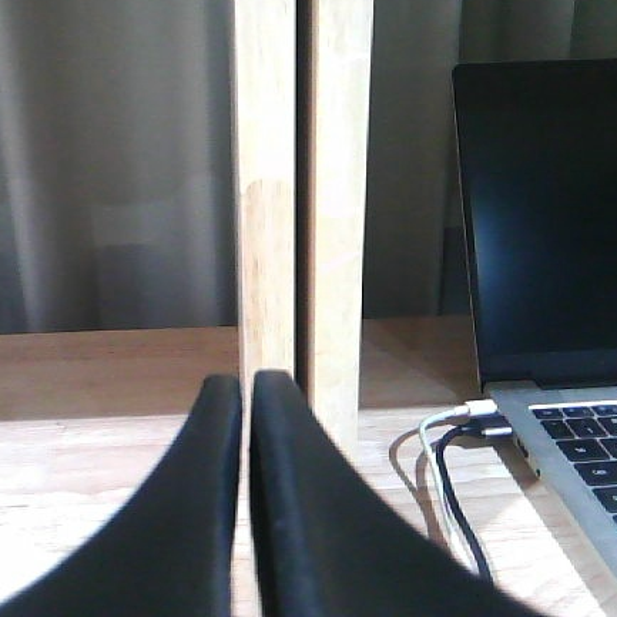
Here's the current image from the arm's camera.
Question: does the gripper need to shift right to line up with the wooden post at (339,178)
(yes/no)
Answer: yes

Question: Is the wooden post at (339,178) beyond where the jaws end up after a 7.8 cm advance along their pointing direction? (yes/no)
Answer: yes

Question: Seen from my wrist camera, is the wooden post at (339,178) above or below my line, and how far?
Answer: 0.7 cm up

